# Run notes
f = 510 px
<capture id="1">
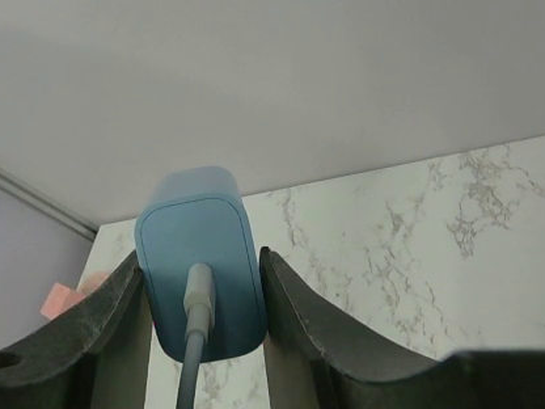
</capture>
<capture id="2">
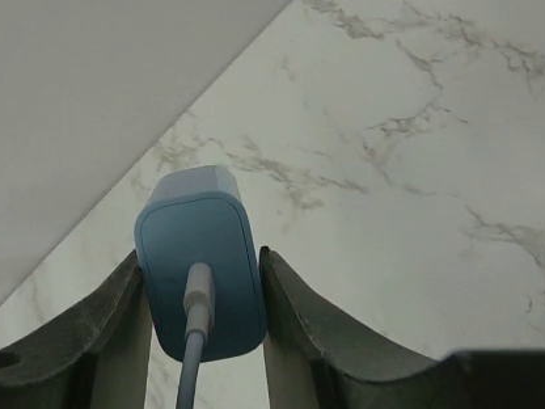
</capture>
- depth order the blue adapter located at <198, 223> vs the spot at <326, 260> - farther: the spot at <326, 260>
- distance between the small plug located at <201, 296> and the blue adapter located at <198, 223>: 1.9 cm
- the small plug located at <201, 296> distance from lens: 11.3 cm
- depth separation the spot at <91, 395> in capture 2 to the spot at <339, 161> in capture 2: 22.0 cm
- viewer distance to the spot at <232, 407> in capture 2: 32.7 cm
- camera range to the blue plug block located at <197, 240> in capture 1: 12.5 cm
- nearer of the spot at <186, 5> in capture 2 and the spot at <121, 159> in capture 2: the spot at <186, 5> in capture 2
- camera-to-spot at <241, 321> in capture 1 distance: 13.0 cm
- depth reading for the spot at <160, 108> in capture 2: 37.2 cm
